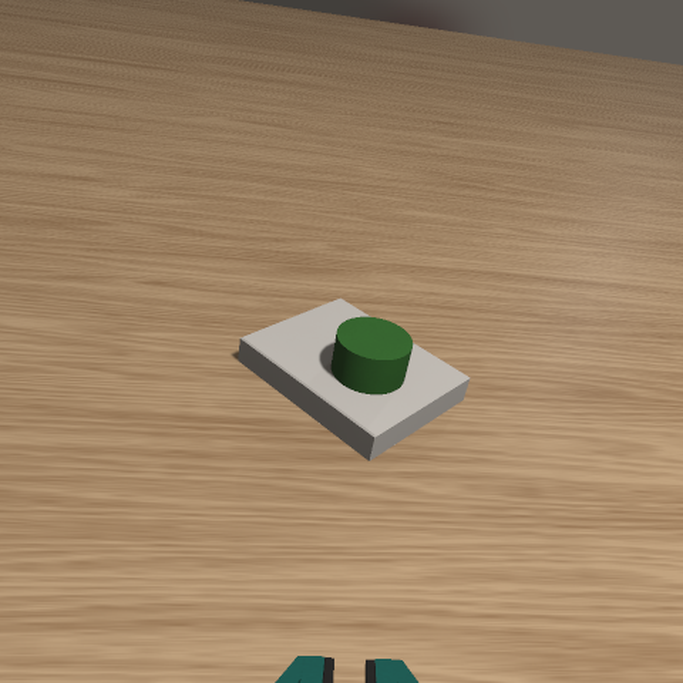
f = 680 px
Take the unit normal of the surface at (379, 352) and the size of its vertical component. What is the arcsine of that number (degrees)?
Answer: 89
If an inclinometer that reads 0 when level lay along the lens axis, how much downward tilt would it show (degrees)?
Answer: 33
